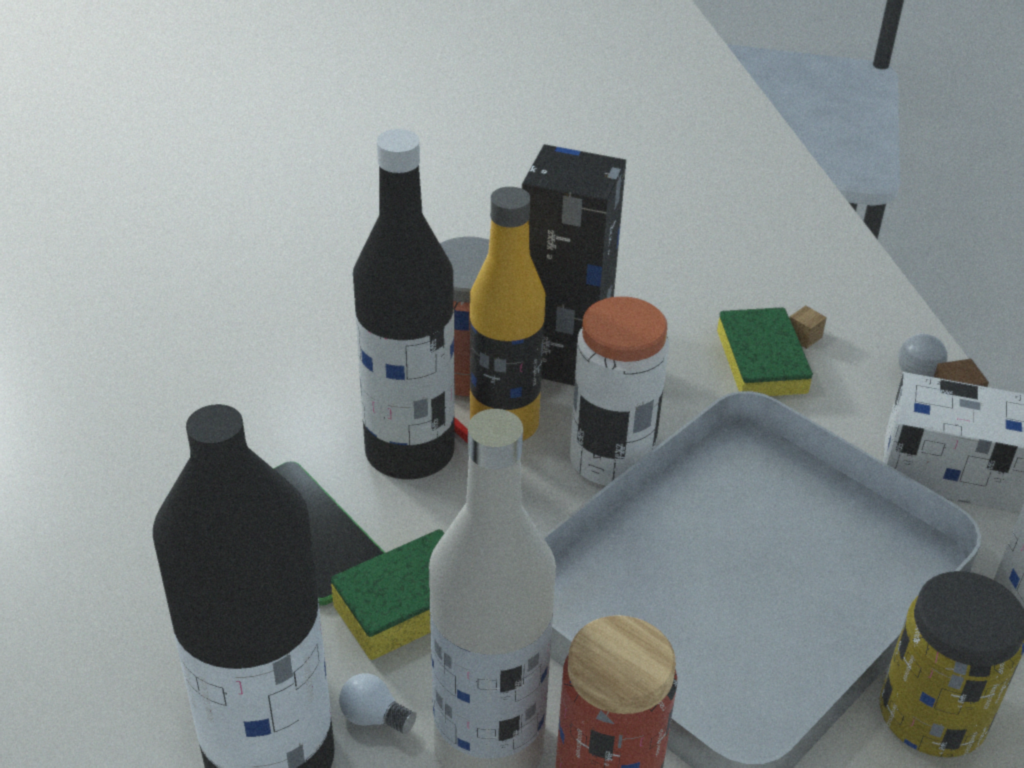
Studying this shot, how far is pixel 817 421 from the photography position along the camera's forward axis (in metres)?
1.200

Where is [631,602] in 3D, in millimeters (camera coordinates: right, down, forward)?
(90, 165, 1041)

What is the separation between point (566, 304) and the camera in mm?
1168

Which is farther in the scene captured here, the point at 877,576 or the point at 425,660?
the point at 877,576

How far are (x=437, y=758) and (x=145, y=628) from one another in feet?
0.806

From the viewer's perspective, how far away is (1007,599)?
2.966 feet

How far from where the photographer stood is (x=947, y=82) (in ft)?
10.749

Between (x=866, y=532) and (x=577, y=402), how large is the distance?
0.253m

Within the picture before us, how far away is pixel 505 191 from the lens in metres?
1.043

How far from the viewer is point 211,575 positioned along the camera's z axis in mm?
751

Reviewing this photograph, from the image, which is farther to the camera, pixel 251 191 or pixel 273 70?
pixel 273 70

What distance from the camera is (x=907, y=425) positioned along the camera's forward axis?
3.590 ft

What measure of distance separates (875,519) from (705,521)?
138 mm

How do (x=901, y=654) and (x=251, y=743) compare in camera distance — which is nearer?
(x=251, y=743)

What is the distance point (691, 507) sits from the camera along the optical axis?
1116mm

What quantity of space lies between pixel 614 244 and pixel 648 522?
0.786 feet

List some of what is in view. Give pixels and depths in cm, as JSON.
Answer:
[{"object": "sponge", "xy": [764, 351], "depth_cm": 123.0}, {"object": "bottle", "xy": [507, 317], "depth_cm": 107.7}]

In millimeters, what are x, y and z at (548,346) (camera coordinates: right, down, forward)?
(32, -33, 1205)
